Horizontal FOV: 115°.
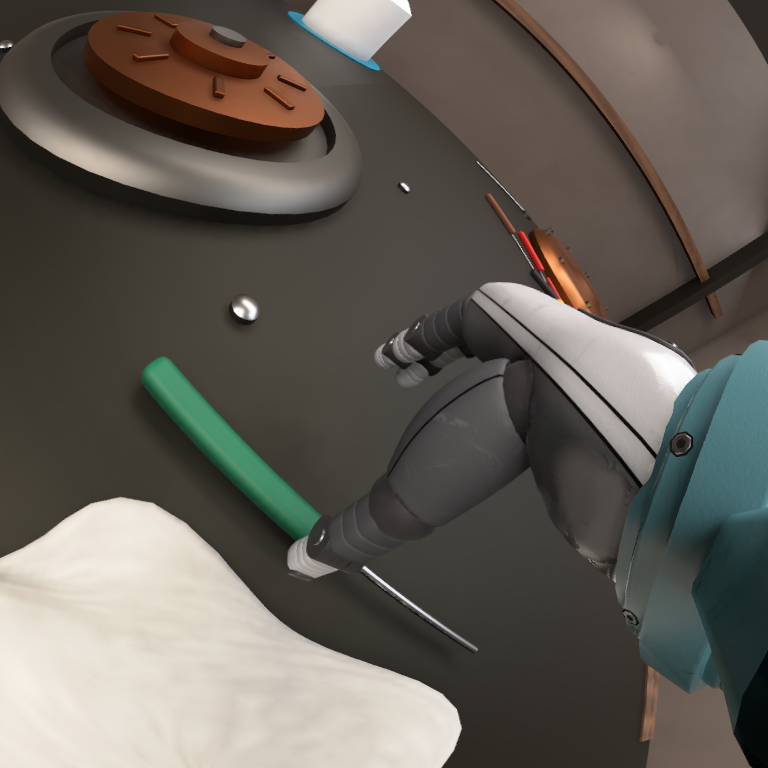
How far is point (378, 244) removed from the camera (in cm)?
37.9

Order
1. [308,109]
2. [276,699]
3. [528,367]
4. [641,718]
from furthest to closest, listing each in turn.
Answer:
[641,718]
[308,109]
[276,699]
[528,367]

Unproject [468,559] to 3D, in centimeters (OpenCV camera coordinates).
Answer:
(6.4, 13.3, 26.4)

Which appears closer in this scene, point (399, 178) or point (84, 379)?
point (84, 379)

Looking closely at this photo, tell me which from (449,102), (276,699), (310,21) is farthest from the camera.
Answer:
(449,102)

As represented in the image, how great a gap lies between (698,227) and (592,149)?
742 millimetres

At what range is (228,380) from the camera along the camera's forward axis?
202mm

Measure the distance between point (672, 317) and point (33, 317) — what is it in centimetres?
259.3

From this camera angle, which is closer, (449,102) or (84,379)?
(84,379)

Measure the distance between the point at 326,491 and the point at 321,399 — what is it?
2.35 inches

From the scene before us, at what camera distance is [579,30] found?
3.407 feet

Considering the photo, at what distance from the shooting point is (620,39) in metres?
0.992

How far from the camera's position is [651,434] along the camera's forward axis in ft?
0.165

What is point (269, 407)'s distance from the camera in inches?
8.37

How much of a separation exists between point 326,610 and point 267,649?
0.173 ft

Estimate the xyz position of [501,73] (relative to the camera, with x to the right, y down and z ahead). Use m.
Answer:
(0.550, -1.453, 1.314)

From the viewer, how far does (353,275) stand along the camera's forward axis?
324 mm

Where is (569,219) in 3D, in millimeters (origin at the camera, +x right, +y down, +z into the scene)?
(968, -858, 1705)

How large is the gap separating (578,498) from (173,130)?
35.7 centimetres

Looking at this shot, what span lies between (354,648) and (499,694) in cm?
14.9

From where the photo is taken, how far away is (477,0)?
1.078 metres

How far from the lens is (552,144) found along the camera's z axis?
4.851ft

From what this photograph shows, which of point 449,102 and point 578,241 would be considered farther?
point 578,241
